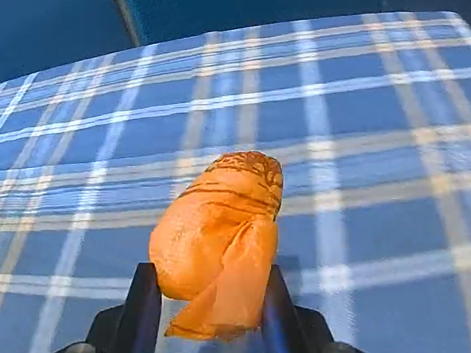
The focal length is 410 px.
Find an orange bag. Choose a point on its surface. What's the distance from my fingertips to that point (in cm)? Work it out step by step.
Where the fingertips would meet: at (211, 283), depth ~ 12.9 cm
Orange bag: at (214, 243), depth ~ 11.4 cm
Ahead = object depth - fingertip depth = 11.4 - 12.9 = -1.5 cm
Right of the fingertips ~ 0.1 cm
Down from the fingertips ~ -1.6 cm
Total distance = sqrt(ahead**2 + right**2 + down**2) = sqrt((-1.5)**2 + 0.1**2 + (-1.6)**2) = 2.2 cm
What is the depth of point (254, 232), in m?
0.115
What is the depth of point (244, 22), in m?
0.639
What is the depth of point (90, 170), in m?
0.288
